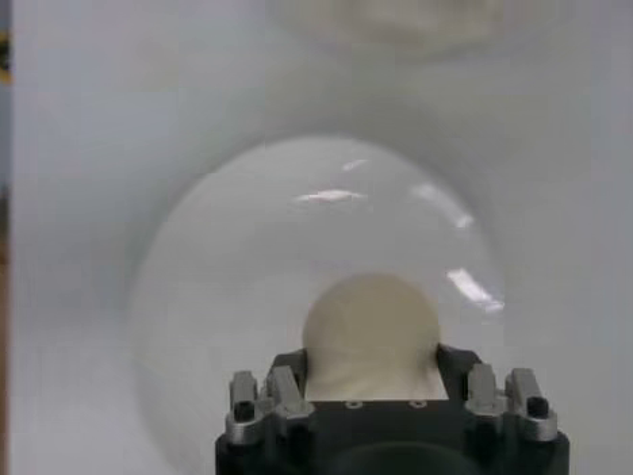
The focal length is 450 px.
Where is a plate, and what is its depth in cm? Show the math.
Location: (190, 298)
Opposite edges: (136, 364), (471, 214)
Size in pixels = √((471 − 136)² + (364 − 214)²) = 367 px
Real size ≈ 29.4 cm
Depth = focal length × real size ÷ size in pixels = 450 × 29.4 ÷ 367 = 36.0 cm
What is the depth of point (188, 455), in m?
0.34
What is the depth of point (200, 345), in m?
0.35
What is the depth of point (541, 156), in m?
0.44
